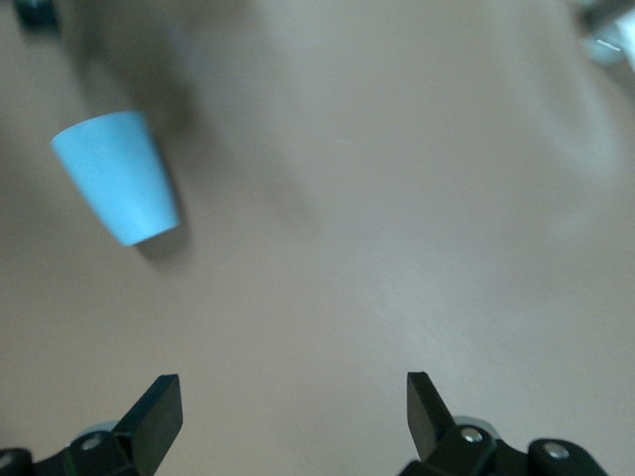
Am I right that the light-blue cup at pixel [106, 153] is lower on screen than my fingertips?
no
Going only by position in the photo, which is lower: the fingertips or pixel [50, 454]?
pixel [50, 454]
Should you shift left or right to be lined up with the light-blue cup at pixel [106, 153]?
left
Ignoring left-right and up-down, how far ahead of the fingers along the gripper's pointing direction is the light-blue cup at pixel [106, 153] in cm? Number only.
17.5
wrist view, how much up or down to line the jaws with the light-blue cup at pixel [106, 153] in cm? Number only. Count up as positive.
11.4
